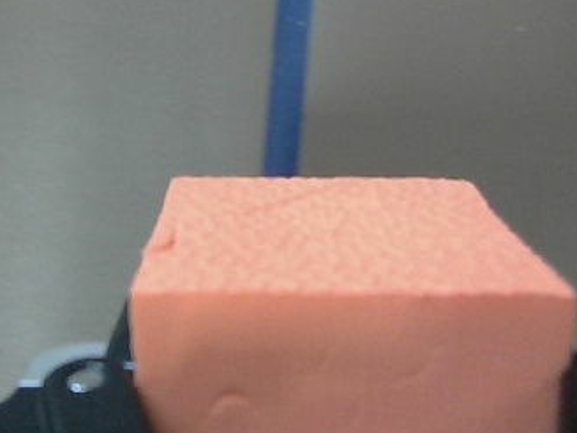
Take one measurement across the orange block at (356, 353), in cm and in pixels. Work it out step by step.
Actual size ≈ 5.7 cm
Endpoints: (134, 353), (570, 353)
Apparent size = 570 − 134 = 436 px
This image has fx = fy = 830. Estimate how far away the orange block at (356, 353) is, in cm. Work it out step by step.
Depth = focal length × actual size ÷ apparent size = 830 × 5.7 ÷ 436 = 10.9 cm
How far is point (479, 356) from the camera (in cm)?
10.8
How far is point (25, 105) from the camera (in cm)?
23.8
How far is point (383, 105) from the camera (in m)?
0.227
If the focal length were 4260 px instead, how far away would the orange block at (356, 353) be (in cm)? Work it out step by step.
Depth = focal length × actual size ÷ apparent size = 4260 × 5.7 ÷ 436 = 55.7 cm
